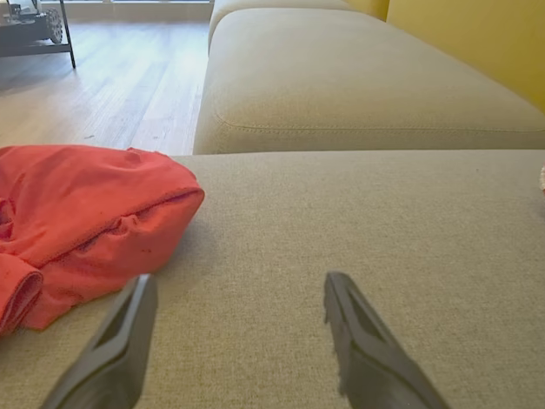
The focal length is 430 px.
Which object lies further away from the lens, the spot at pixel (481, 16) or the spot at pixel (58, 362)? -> spot at pixel (481, 16)
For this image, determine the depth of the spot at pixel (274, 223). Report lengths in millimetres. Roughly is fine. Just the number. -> 313
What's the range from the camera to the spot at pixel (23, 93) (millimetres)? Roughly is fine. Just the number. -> 1800
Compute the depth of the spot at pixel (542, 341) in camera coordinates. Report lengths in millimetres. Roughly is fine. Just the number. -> 228
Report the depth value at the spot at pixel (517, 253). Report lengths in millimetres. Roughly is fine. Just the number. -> 290
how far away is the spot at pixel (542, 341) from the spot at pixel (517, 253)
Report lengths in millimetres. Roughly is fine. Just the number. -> 76
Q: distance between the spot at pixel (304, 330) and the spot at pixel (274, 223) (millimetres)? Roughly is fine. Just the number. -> 104
